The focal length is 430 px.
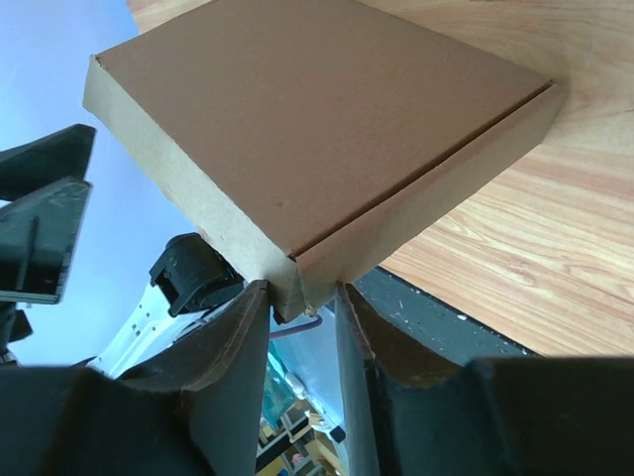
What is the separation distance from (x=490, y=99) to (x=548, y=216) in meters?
0.07

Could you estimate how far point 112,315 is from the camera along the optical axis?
780 mm

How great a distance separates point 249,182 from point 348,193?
3.5 centimetres

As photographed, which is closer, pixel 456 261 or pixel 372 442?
pixel 372 442

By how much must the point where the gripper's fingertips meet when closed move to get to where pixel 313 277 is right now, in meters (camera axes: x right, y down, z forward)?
(0.009, -0.005, -0.014)

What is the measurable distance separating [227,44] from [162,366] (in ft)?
0.59

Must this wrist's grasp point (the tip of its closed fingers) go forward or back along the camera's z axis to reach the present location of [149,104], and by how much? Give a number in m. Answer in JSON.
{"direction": "forward", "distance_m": 0.033}

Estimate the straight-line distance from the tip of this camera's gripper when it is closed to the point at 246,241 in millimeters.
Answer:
22

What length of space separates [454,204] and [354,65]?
77mm

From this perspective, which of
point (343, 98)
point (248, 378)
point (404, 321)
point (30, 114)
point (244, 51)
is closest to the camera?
point (248, 378)

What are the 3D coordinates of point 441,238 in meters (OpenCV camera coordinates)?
(0.081, 0.000, 0.280)

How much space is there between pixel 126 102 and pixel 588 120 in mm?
196

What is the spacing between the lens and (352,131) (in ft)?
0.54

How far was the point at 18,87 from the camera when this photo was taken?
1.943 ft

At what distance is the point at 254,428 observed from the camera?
106mm

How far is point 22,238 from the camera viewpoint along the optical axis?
0.796 ft

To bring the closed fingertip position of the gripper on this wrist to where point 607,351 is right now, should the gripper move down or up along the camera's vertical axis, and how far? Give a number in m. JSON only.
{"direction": "down", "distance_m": 0.040}

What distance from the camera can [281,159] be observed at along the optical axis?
0.15m

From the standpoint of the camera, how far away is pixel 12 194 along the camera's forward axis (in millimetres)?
287

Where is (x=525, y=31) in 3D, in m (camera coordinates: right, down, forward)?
(0.082, -0.081, 0.167)

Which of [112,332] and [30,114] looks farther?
[112,332]

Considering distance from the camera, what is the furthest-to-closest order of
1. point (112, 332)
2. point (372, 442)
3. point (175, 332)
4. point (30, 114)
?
point (112, 332) > point (30, 114) > point (175, 332) > point (372, 442)

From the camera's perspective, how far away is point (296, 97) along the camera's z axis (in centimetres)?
17.9

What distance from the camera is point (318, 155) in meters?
0.16

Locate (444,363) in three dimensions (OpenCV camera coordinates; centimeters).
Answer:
(2.2, 2.1, 7.3)

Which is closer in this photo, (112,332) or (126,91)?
(126,91)

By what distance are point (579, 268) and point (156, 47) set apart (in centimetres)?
23.5
